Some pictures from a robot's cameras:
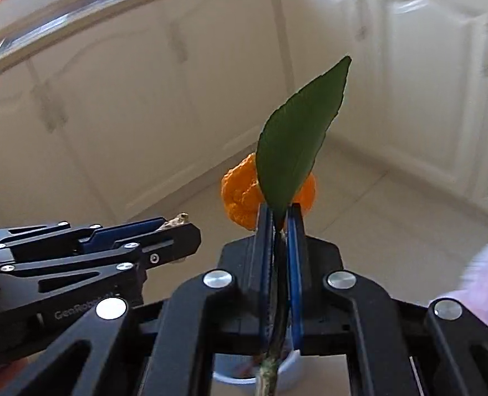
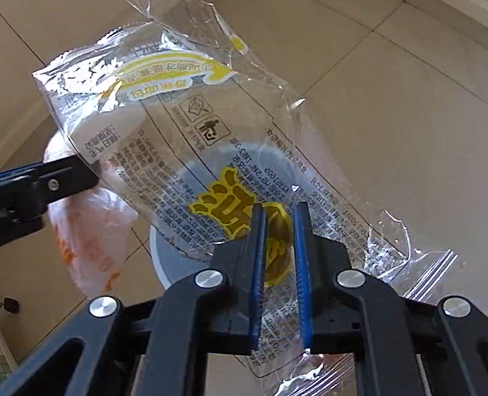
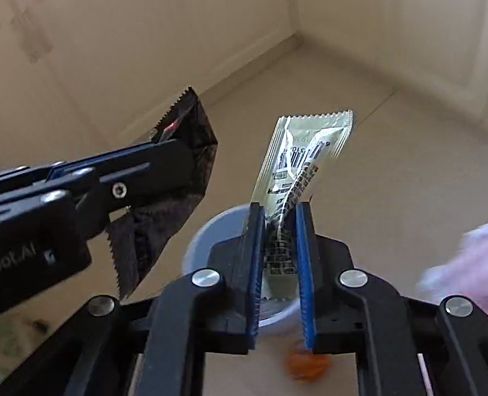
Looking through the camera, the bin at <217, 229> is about 69 cm away.
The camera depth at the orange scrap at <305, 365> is 68 cm.
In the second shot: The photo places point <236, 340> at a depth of 7 cm.
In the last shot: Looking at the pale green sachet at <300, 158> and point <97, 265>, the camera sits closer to the pale green sachet at <300, 158>.
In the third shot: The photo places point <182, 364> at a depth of 6 cm.
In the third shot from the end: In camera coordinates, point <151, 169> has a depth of 117 cm.
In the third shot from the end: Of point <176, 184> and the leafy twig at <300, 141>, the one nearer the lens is the leafy twig at <300, 141>.
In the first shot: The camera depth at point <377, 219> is 108 cm.
